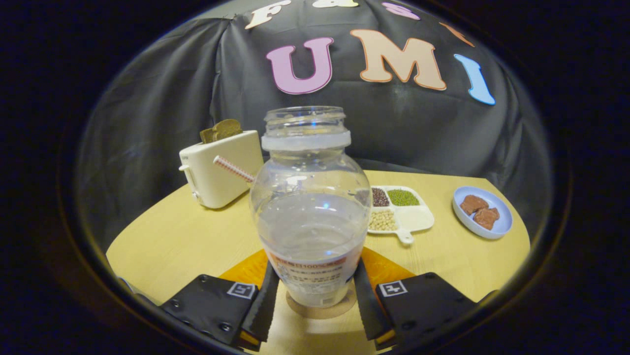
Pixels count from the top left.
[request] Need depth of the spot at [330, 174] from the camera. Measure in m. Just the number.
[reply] 0.073
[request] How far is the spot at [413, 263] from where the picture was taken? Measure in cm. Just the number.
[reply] 17.0
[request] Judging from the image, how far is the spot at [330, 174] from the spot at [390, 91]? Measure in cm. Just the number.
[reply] 55.2
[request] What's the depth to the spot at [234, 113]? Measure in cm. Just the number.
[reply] 68.5
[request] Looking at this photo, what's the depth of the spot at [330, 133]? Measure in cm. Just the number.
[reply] 6.9
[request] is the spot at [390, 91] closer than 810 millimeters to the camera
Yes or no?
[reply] yes
